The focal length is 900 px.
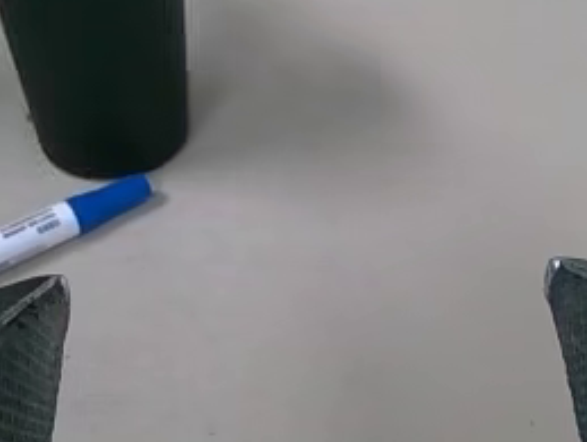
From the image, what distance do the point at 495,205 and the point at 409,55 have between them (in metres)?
0.105

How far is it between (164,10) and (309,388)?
0.139 meters

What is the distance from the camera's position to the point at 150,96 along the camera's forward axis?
0.320 meters

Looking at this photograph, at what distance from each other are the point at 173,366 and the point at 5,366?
0.617ft

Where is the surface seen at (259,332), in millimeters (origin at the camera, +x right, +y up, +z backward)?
(-11, -34, -272)

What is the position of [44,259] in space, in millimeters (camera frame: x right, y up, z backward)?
(-85, -13, -300)

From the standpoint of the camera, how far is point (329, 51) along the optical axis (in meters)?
0.401

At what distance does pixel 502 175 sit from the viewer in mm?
331

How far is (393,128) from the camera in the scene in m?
0.355

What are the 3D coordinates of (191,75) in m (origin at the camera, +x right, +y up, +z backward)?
(-0.045, 0.062, -0.387)

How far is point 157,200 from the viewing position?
0.323m

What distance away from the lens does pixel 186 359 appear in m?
0.264

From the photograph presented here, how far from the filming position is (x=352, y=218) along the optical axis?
0.314 m

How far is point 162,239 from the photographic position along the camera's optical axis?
1.007 ft

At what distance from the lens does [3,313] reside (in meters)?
0.081
